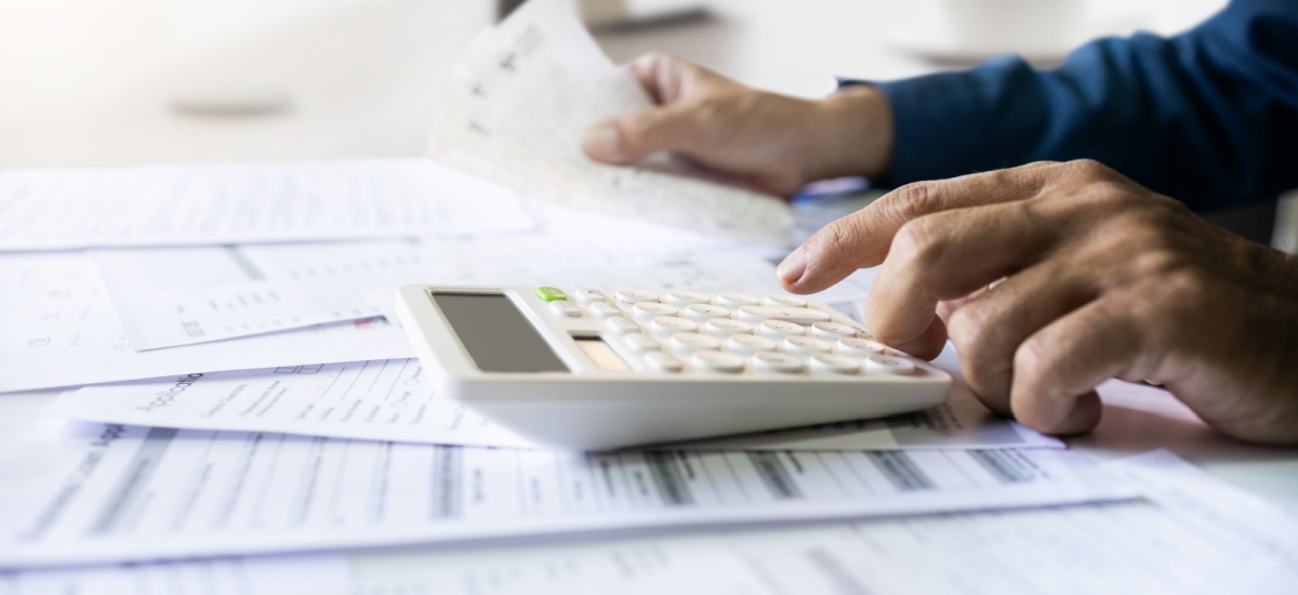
**Question:** Checking: how far is the calculator display screen located at [498, 333] from my camera right now? Roughly is fine.
**Answer:** 39 cm

